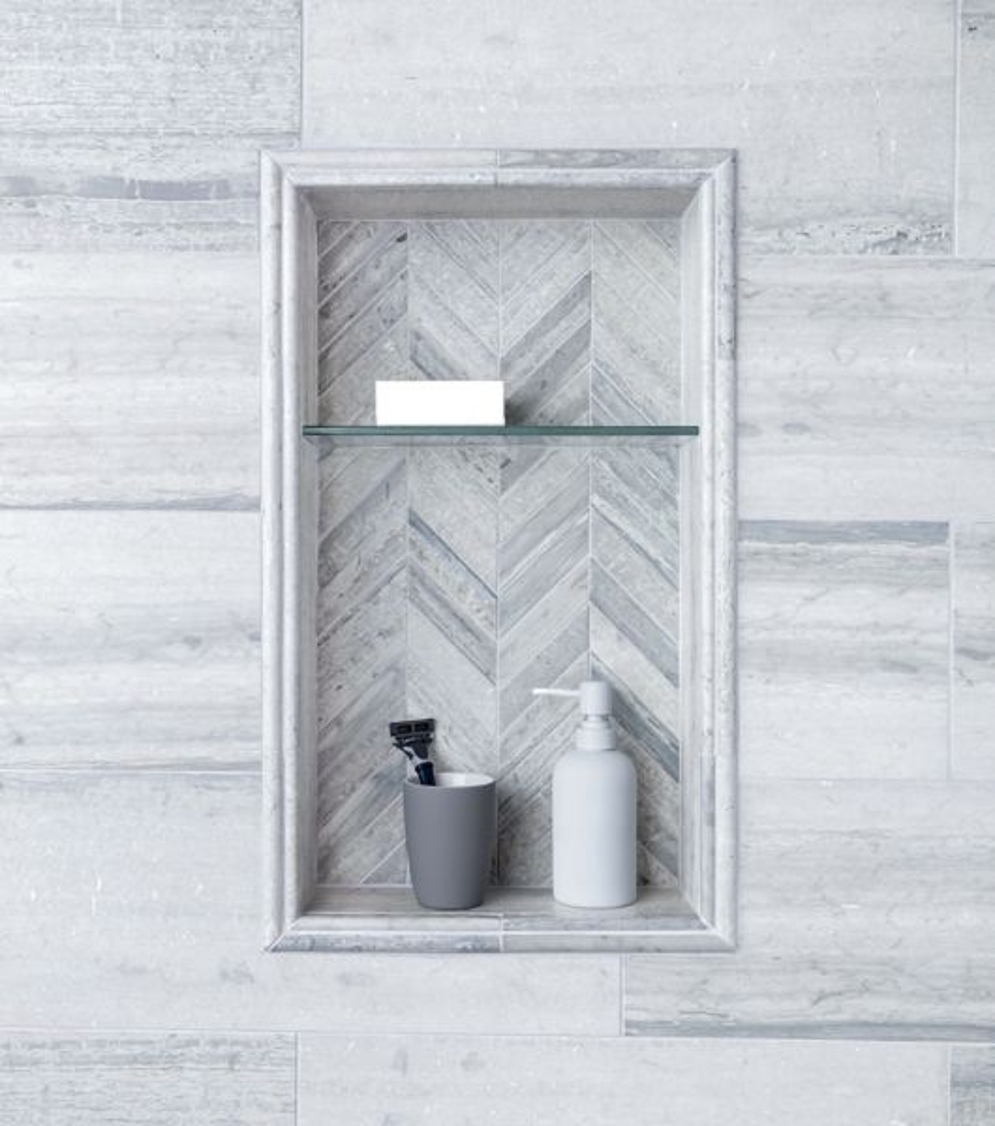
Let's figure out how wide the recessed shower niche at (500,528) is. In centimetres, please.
Approx. 38.8 cm
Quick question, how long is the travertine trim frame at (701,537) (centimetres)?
Approx. 62.6 cm
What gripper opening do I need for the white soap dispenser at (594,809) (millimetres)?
Approx. 66 mm
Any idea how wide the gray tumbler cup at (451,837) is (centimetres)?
Approx. 6.9 cm
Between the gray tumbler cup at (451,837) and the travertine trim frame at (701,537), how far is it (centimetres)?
Approx. 31.1 cm
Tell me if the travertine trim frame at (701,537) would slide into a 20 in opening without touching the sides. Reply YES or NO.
YES
